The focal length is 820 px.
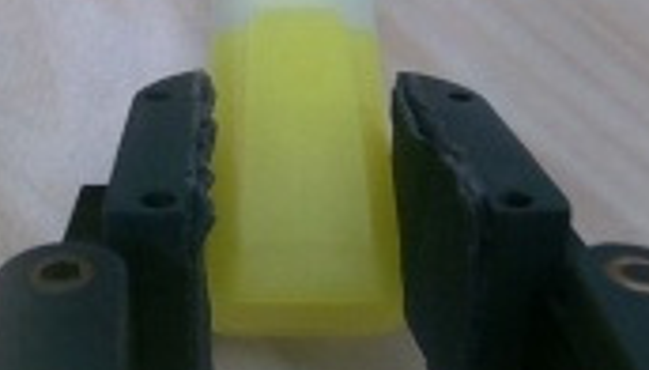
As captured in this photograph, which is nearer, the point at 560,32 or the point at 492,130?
the point at 492,130

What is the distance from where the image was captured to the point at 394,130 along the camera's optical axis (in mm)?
97

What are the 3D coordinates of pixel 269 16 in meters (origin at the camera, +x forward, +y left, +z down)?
(0.107, 0.007, -0.022)

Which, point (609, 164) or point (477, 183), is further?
point (609, 164)

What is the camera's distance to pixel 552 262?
0.077 meters

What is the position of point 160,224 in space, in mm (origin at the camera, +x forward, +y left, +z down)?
(73, 15, 3)

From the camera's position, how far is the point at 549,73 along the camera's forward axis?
137 millimetres

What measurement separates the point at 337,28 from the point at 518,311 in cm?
4.6

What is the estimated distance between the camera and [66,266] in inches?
2.74

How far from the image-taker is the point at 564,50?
0.457ft

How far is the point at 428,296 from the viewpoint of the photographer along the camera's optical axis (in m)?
0.087

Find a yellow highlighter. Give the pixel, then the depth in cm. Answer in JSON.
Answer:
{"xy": [296, 20], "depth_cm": 10.8}

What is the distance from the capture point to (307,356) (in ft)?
0.360

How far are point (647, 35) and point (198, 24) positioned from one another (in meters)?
0.075

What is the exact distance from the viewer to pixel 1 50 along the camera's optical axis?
0.431 ft

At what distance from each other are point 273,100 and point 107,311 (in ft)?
0.135
